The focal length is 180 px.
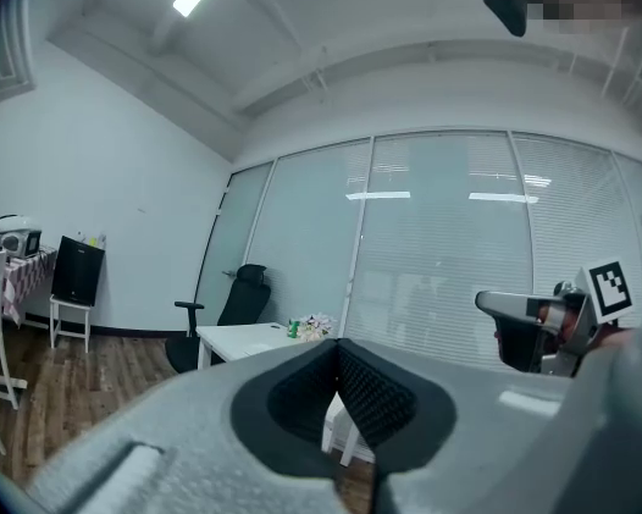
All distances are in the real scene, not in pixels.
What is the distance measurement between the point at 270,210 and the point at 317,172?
0.597 metres

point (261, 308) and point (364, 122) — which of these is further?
point (364, 122)

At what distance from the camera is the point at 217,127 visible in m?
2.188

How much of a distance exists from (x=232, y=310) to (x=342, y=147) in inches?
68.67

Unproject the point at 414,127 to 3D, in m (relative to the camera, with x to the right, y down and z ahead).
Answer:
(0.748, -1.066, 1.204)

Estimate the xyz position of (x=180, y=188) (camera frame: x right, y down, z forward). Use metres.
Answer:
(-1.744, -0.820, 1.913)

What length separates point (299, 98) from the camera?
2.140 meters

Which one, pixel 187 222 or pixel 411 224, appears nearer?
pixel 411 224

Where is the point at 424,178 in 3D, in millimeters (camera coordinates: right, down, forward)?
(714, -549, 1110)

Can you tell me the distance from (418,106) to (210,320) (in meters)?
3.060

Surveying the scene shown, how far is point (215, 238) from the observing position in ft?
7.331

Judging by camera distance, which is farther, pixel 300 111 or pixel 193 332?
pixel 300 111

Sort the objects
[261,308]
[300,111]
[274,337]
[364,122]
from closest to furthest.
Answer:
[274,337]
[261,308]
[364,122]
[300,111]

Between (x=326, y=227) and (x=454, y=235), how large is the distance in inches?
35.44

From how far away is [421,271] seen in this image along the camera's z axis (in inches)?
39.61

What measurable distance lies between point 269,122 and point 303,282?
2441mm

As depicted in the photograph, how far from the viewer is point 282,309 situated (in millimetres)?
1447

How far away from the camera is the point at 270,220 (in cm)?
174.9

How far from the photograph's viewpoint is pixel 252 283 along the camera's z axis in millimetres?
1488

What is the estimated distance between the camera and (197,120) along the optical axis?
6.247ft

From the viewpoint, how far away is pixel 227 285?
1873mm

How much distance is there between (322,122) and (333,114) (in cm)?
15.6

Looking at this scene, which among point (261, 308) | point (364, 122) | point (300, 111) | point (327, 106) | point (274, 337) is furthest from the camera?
point (300, 111)
